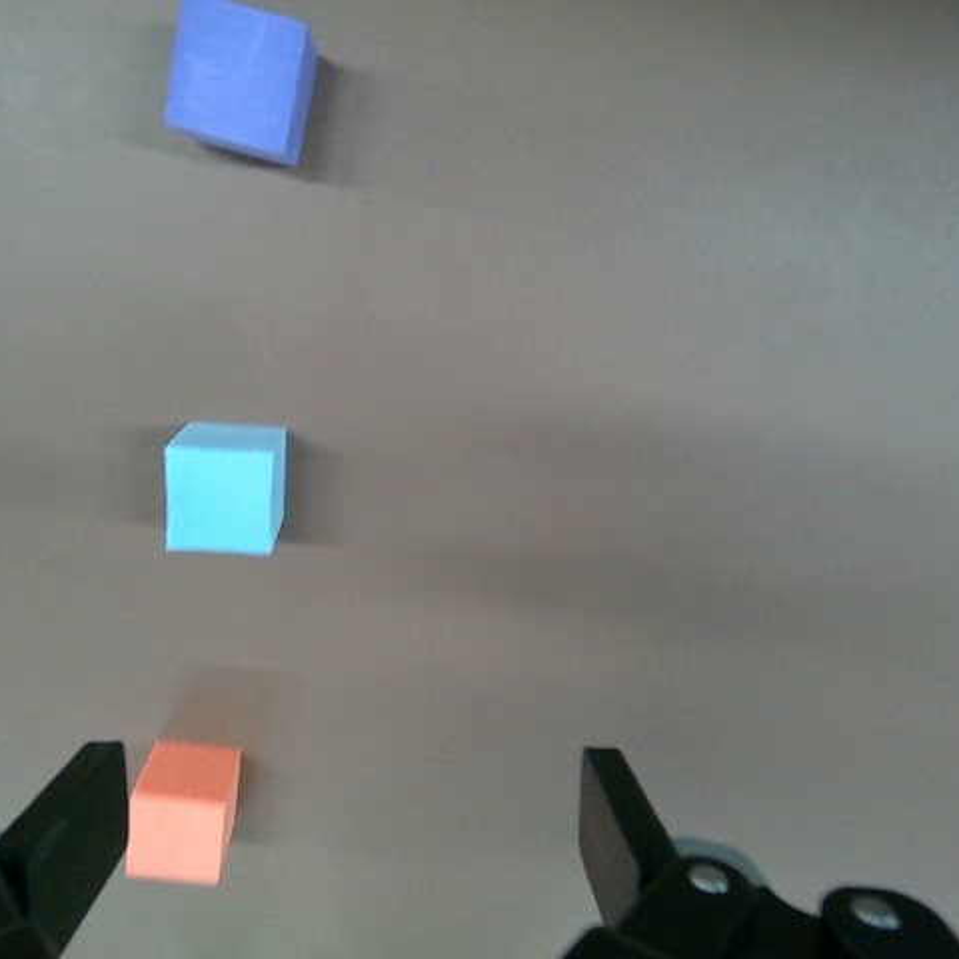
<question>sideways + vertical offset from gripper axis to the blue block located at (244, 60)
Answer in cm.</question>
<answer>6.8 cm left, 23.7 cm up.</answer>
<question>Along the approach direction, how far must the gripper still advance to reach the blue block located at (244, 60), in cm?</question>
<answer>About 23.4 cm.</answer>
